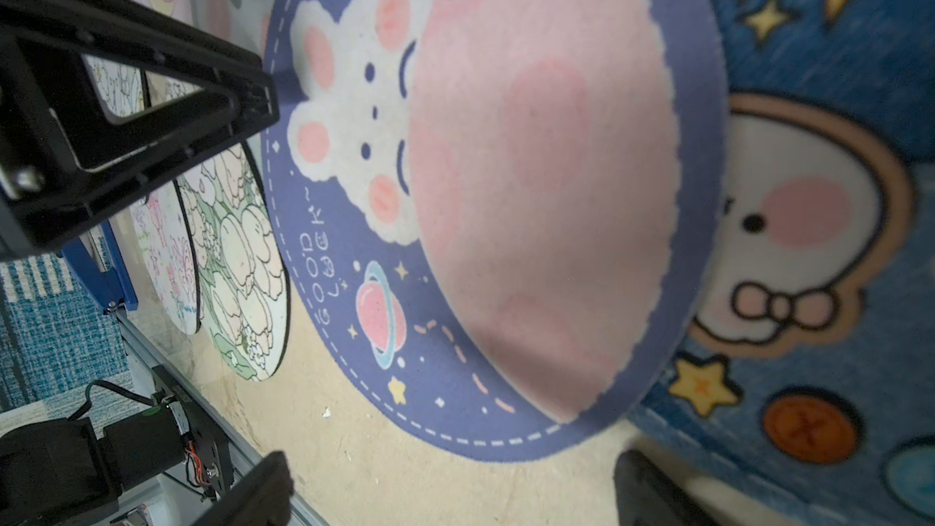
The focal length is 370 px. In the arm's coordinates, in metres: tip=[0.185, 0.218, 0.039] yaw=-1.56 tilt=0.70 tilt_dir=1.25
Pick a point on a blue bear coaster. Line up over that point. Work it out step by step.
Blue bear coaster: at (841, 229)
Where the gripper would land: (511, 420)
Offset right in the image ~ 0.062 m
Offset up in the image ~ 0.064 m
Image right, in the arm's axes = (cos(yaw), sin(yaw)) = (cos(-1.56), sin(-1.56)) = (0.011, -1.000)
Image up, in the arm's axes = (-sin(yaw), cos(yaw)) = (1.000, 0.011)
Move = offset right * image right + offset up * image up = 0.062 * (0.011, -1.000) + 0.064 * (1.000, 0.011) = (0.065, -0.061) m
Target = tip + move = (0.185, 0.218) + (0.065, -0.061) = (0.250, 0.157) m
Distance to move = sqrt(0.065**2 + (-0.061)**2) = 0.089 m
Lined up before moving (within 0.02 m)? 0.089 >= 0.02, so no
